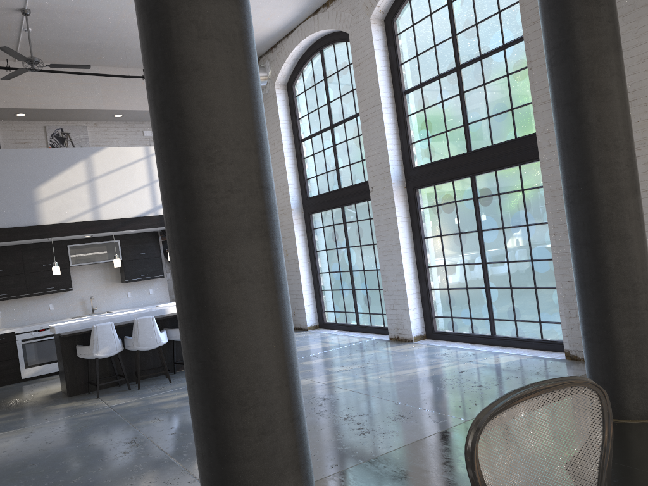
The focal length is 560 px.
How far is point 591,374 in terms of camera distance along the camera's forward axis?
169 inches

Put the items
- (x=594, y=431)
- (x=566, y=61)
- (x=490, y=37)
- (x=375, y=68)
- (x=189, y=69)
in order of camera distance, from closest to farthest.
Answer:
1. (x=594, y=431)
2. (x=189, y=69)
3. (x=566, y=61)
4. (x=490, y=37)
5. (x=375, y=68)

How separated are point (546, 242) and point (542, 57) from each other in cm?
204

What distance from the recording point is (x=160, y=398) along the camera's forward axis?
6.77 meters

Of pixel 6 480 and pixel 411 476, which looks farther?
pixel 6 480

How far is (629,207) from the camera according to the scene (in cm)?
404

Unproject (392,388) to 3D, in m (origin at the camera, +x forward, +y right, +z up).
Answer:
(5.82, 0.71, -1.42)

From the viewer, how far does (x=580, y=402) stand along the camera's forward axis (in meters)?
1.65

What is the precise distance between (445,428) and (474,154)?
12.7ft

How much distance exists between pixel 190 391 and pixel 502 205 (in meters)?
5.36

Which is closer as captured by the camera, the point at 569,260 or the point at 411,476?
the point at 411,476

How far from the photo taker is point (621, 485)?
3152 millimetres

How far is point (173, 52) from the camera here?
2.38 metres

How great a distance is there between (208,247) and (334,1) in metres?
7.52

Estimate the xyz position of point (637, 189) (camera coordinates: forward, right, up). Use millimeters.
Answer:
(4090, 2285, 453)

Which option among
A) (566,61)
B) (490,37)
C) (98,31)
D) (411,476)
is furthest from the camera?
(98,31)

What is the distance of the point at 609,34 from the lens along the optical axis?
404cm

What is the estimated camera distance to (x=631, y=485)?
3136mm

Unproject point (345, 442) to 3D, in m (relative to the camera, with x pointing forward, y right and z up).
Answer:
(4.41, 0.17, -1.50)

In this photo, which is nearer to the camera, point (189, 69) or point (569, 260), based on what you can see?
point (189, 69)

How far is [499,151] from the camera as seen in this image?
6788 millimetres

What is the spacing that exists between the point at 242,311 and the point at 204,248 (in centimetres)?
31

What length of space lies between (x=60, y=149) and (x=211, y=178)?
6.84m
